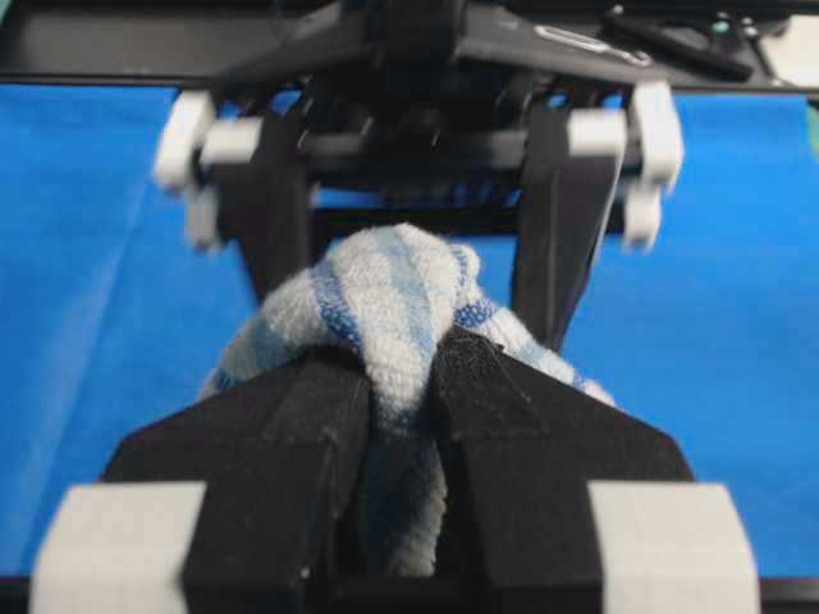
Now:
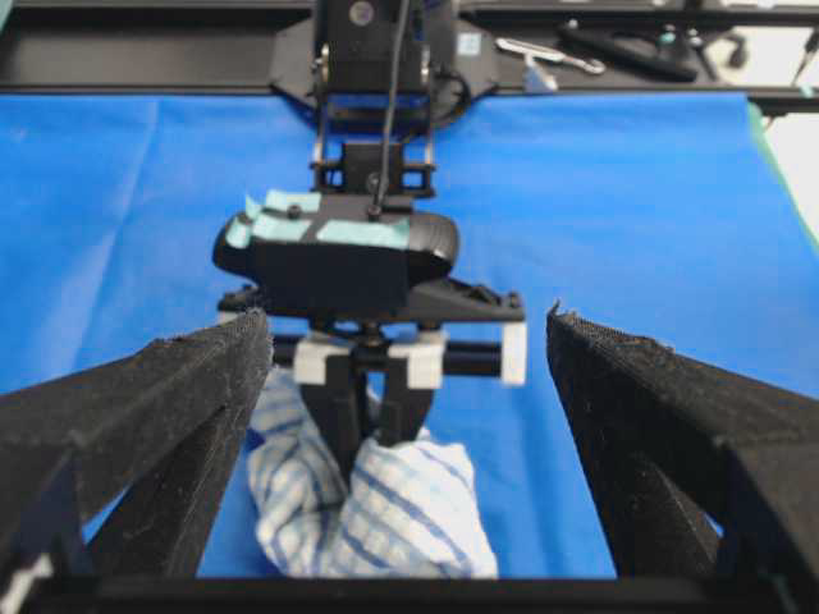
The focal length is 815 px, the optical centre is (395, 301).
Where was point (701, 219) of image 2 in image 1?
[757, 242]
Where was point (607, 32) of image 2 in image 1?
[654, 20]
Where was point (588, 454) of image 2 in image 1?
on the gripper
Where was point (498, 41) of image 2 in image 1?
[536, 29]
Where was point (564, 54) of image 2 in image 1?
[608, 44]
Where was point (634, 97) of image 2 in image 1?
[684, 98]
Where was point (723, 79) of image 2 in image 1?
[781, 78]
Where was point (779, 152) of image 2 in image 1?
out of view
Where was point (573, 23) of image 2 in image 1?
[618, 9]
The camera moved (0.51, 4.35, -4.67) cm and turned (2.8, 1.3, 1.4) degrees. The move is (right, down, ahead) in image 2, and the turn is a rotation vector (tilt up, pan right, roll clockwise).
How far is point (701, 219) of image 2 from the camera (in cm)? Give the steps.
Same point in image 1: (757, 242)
Lens distortion: small
Without the rotation = (757, 242) rotated by (-2.8, -1.3, -1.4) degrees = (733, 274)
Disparity in y = 274 − 219 = 55 px
Pixels from centre = 274 − 301 = -27 px
Depth = (focal length × move down − pixels from centre × move ahead) / disparity = (815 × 4.35 − (-27) × (-4.67)) / 55 = (3545.25 − 126.09) / 55 = 3419.16 / 55 = 62.2 cm
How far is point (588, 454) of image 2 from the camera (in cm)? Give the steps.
Same point in image 1: it moves with the camera, so can't triangulate
Estimated depth ≈ 14.1 cm
